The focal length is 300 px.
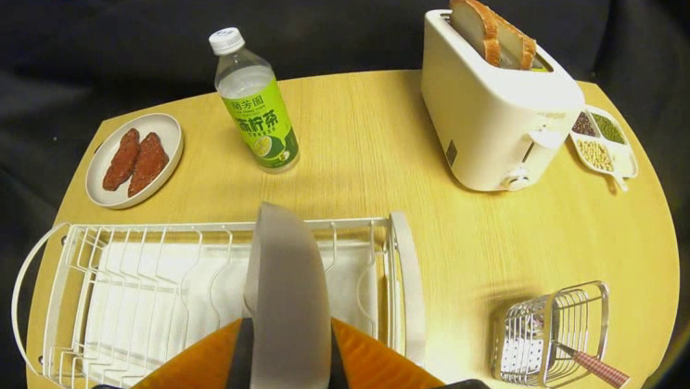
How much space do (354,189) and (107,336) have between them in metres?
0.383

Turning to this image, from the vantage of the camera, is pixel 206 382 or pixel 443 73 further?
pixel 443 73

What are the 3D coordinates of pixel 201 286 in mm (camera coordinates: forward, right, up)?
(291, -153, -116)

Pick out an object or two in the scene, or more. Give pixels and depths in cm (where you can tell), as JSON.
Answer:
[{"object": "plate", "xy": [287, 321]}, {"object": "spoon", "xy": [591, 365]}, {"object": "bottle", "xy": [254, 104], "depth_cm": 27.5}, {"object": "white rack", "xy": [133, 293], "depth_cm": 28.3}, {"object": "counter", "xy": [428, 229], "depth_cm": 33.4}, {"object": "wire basket", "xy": [551, 336]}]

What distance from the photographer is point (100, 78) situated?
0.419 metres

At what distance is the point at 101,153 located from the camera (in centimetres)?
40.6

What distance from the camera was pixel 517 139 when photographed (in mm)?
252

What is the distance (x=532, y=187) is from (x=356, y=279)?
26.9 centimetres

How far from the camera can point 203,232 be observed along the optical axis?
327mm

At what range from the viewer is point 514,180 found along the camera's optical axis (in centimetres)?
30.1

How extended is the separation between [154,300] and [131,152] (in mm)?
281

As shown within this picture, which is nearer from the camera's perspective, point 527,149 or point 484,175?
point 527,149

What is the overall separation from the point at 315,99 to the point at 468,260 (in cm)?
34.6

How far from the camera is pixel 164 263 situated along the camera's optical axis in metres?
0.306

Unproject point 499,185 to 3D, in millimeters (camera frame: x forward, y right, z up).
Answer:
(324, 182, 13)

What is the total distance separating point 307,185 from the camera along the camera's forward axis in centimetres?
37.4

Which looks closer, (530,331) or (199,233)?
(530,331)

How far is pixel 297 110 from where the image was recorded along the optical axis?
0.450 metres
